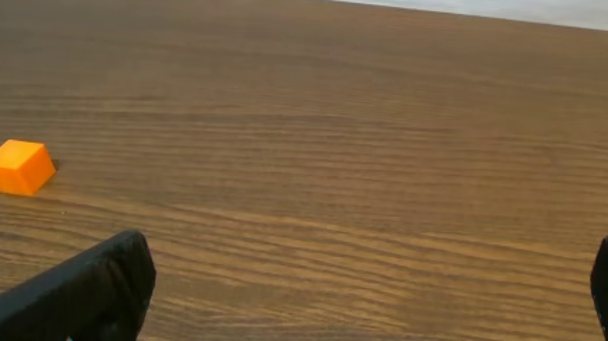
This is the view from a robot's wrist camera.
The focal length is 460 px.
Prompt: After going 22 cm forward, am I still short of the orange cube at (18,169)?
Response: No.

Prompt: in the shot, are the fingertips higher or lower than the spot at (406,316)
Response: Higher.

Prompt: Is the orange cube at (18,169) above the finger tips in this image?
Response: Yes.

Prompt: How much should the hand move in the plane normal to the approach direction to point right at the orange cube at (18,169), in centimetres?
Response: Left 23.7 cm and down 9.9 cm.

